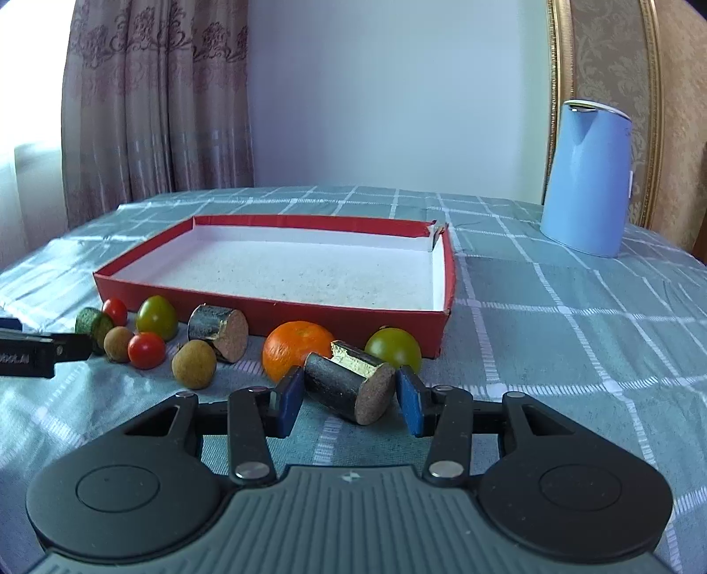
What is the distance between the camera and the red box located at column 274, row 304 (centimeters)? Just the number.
20.8
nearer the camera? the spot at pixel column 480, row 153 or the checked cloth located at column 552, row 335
checked cloth located at column 552, row 335
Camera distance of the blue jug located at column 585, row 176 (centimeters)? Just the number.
36.8
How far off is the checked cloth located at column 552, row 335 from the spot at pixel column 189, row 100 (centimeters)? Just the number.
129.5
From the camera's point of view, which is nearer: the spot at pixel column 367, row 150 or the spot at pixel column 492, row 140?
spot at pixel column 492, row 140
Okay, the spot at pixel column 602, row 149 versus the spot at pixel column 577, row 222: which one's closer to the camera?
spot at pixel column 602, row 149
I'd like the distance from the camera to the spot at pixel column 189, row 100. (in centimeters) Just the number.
95.8
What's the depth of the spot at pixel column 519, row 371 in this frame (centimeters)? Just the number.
19.4
